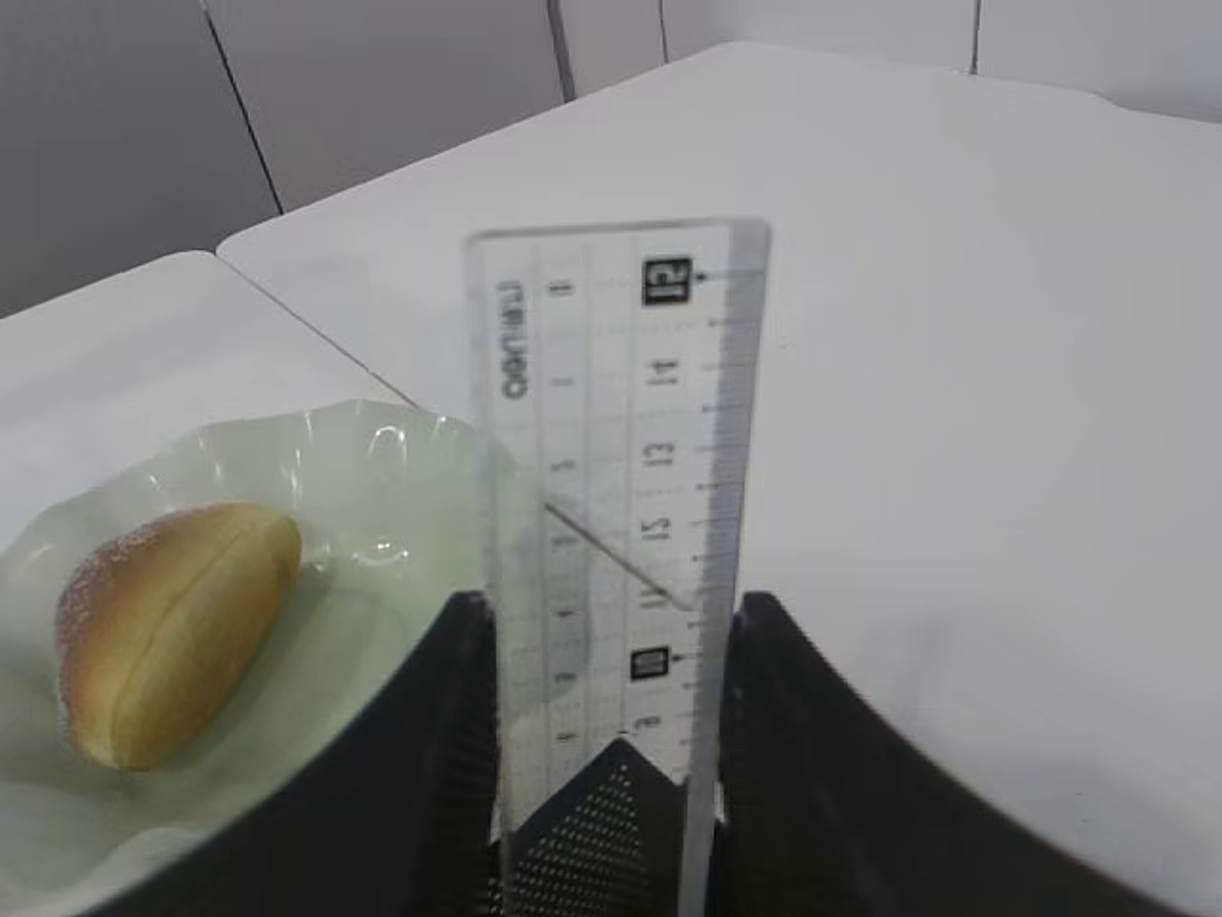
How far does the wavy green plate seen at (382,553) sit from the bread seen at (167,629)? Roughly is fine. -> 10 cm
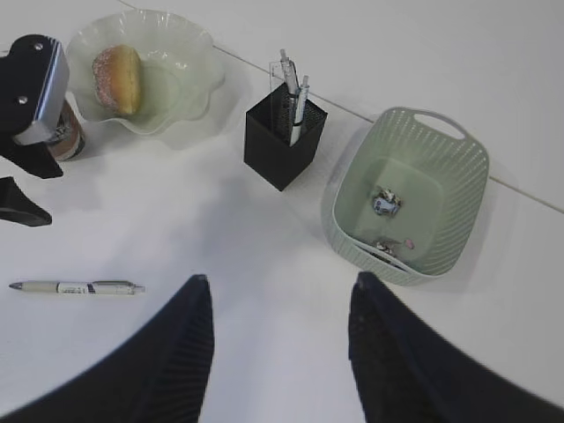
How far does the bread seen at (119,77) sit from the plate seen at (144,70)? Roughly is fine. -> 9 cm
